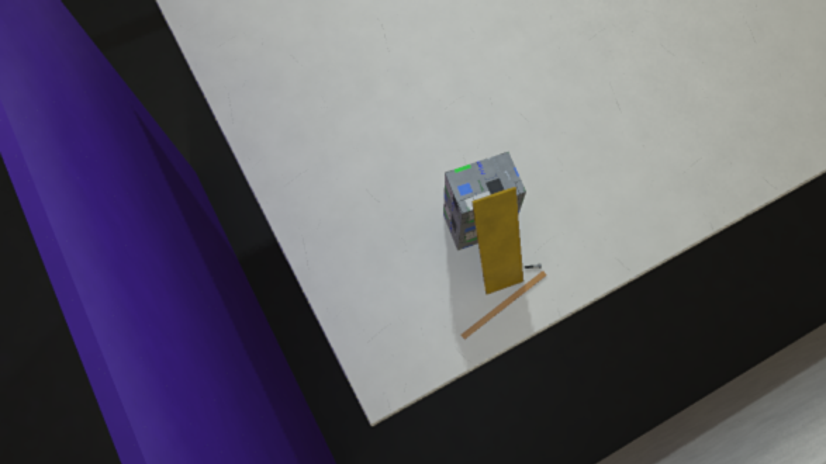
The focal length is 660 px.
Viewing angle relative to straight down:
20 deg
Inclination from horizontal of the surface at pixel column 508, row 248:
63 deg
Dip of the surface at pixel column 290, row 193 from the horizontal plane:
0 deg
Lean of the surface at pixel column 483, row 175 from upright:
90 deg
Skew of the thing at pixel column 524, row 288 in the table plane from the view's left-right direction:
37 deg
